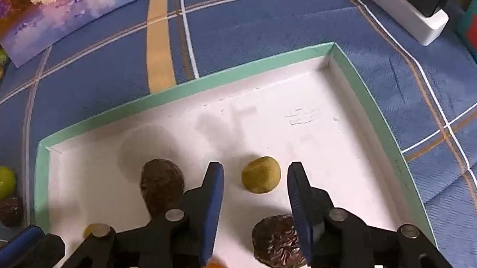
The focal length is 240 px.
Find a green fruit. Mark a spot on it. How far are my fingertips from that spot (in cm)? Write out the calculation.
Where the fingertips would meet: at (255, 173), depth ≈ 12.9 cm
Green fruit: at (262, 175), depth ≈ 15.3 cm
Ahead = object depth - fingertip depth = 15.3 - 12.9 = 2.4 cm
Right of the fingertips ≈ 0.4 cm
Down from the fingertips ≈ 0.8 cm
Distance = √(ahead² + right² + down²) = √(2.4² + 0.4² + 0.8²) = 2.6 cm
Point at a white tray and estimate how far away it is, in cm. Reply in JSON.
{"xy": [290, 107], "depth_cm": 19.4}
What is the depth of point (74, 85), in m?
0.23
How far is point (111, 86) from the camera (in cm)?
22.0
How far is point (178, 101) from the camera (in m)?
0.19
